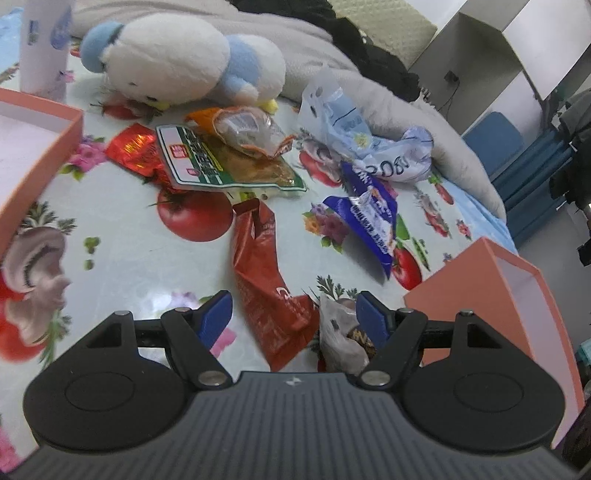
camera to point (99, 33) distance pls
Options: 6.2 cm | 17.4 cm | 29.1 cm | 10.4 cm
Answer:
17.4 cm
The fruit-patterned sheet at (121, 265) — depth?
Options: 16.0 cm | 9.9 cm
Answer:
16.0 cm
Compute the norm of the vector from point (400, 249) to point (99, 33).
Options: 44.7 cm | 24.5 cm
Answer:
44.7 cm
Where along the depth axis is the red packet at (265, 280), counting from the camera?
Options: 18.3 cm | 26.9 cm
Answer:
18.3 cm
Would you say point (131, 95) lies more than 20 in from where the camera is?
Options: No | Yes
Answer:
No
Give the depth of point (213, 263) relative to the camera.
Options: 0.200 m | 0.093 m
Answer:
0.200 m
